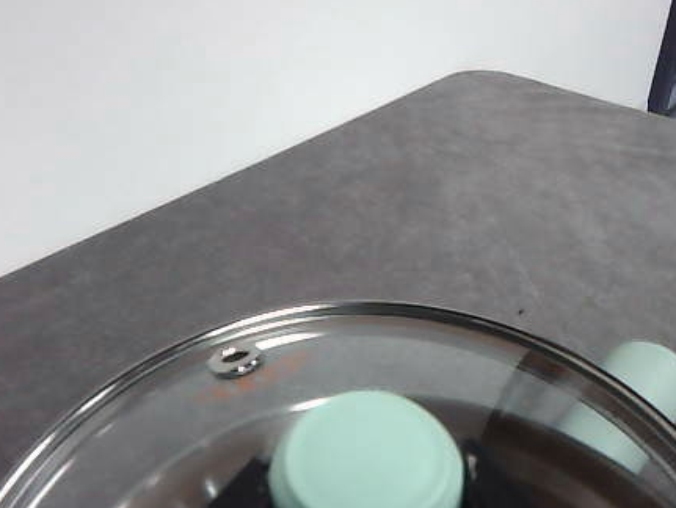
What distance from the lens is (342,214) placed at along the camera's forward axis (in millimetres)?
568

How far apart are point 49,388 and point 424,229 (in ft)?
0.936

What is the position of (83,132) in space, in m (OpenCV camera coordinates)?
(-0.178, -0.085, 0.516)

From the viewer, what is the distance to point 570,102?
29.67 inches

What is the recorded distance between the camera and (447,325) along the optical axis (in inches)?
7.45

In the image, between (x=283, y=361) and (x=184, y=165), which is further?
(x=184, y=165)

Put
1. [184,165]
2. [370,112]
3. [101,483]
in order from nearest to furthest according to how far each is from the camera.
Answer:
[101,483]
[184,165]
[370,112]

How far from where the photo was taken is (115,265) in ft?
1.679

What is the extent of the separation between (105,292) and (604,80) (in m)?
0.943

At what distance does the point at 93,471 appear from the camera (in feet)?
0.518

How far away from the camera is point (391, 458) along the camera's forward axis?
10.5 cm

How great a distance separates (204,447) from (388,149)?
1.721ft

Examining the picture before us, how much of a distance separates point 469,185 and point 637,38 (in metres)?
0.756

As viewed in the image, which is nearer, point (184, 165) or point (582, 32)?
point (184, 165)

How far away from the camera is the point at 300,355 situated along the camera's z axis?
18.2 centimetres

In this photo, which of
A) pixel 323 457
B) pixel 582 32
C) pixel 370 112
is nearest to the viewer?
pixel 323 457

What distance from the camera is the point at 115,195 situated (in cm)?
55.3

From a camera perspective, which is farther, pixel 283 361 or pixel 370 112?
pixel 370 112

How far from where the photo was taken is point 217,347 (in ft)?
0.590

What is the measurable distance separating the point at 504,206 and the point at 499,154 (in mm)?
96

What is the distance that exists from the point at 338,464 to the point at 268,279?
395mm

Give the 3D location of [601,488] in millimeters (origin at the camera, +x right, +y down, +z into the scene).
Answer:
(59, 52, 155)

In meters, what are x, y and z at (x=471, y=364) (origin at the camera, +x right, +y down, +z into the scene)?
(0.034, 0.028, 0.181)
